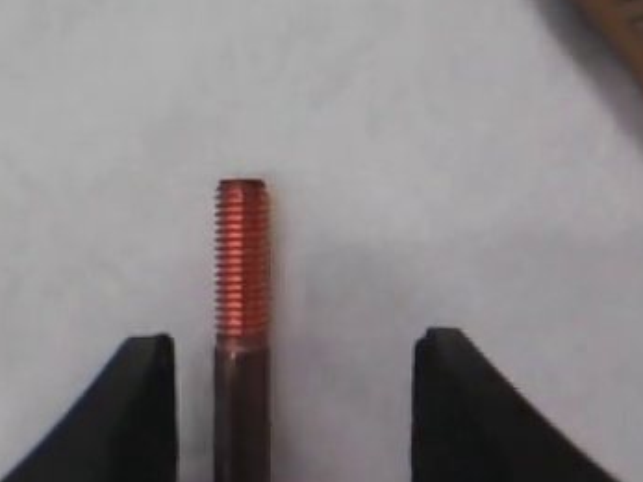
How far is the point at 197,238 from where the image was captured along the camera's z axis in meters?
0.158

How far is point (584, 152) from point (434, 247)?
0.100 ft

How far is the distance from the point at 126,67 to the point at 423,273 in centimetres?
6.2

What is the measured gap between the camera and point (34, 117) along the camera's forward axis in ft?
0.503

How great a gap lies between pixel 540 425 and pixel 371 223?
68mm

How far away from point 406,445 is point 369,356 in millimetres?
17

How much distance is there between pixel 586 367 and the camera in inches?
6.48

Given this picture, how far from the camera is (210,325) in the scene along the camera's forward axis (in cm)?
16.1

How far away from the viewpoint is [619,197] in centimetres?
15.9

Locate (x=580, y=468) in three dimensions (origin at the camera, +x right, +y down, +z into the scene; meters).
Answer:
(0.024, 0.020, 0.089)

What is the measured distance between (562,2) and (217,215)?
6.9cm

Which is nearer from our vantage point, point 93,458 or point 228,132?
point 93,458

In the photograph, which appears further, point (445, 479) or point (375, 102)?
point (375, 102)

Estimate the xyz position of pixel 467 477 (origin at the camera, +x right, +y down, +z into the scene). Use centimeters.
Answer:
(1.4, 2.3, 9.5)

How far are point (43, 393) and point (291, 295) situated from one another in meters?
0.046

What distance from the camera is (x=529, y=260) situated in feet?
0.528

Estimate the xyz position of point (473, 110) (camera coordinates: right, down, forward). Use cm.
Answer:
(2.6, -2.2, 15.6)

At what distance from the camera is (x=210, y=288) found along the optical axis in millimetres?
160

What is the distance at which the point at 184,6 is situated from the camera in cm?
15.1

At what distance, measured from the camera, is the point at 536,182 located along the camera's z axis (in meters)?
0.159

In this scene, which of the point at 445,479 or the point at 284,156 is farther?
the point at 284,156
